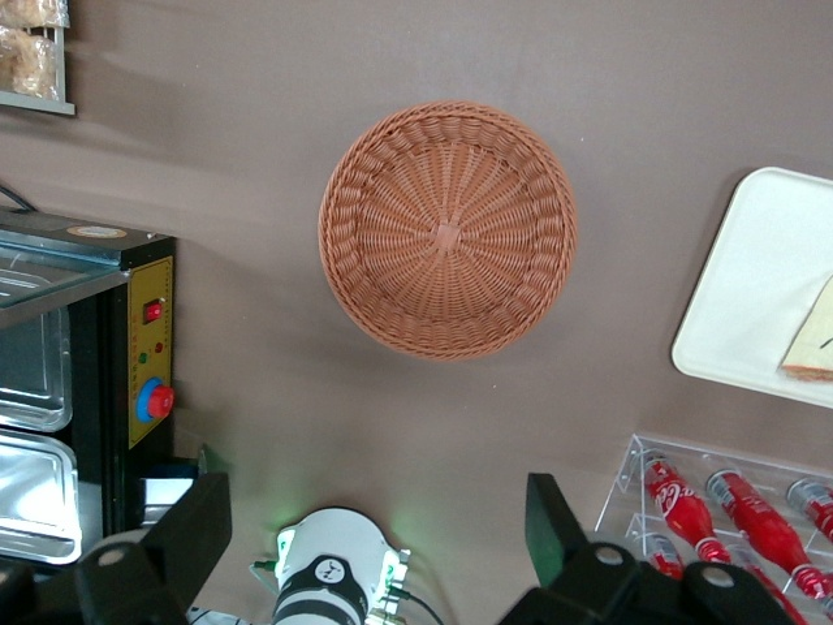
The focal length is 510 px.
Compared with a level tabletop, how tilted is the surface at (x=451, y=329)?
~52°
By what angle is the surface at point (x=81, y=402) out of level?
~8°
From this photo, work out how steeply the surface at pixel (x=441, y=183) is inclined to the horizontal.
~1°
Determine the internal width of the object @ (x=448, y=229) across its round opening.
~27.5cm
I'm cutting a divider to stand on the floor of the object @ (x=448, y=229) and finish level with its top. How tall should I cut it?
~4.5cm
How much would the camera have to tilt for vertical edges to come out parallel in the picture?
~73°
